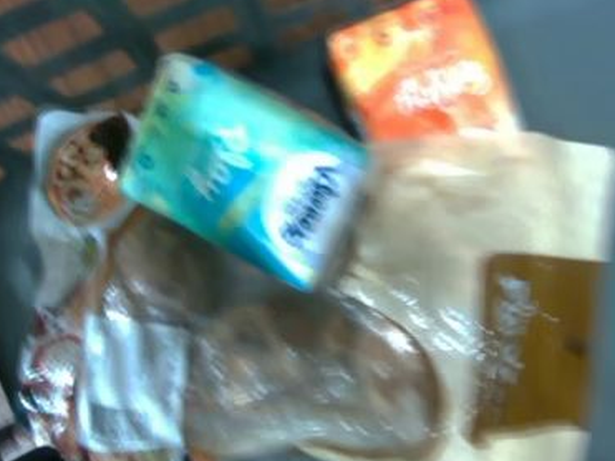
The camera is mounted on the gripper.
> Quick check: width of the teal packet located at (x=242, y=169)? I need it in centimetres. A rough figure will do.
5
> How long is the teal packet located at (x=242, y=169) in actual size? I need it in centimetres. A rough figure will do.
7
